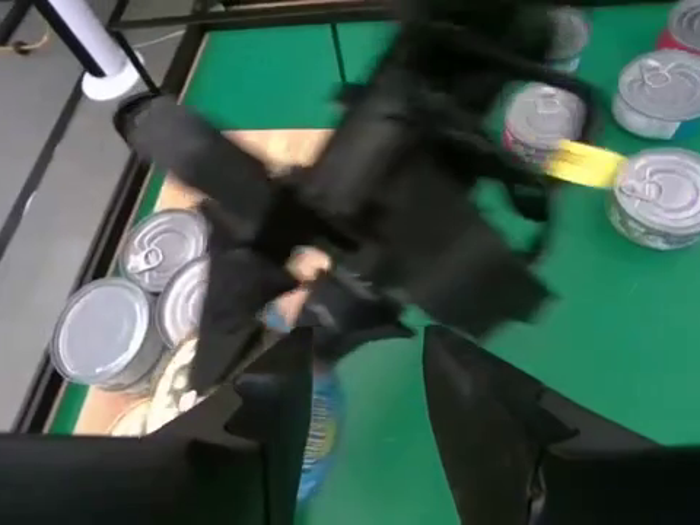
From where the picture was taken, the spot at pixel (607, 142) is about 19 inches away.
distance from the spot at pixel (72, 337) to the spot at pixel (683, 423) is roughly 18 inches
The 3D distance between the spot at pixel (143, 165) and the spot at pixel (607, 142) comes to 20 inches.
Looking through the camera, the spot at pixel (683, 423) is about 14 inches away.
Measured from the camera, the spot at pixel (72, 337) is 14 inches away.
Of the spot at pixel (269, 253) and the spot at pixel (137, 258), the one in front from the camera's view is the spot at pixel (269, 253).
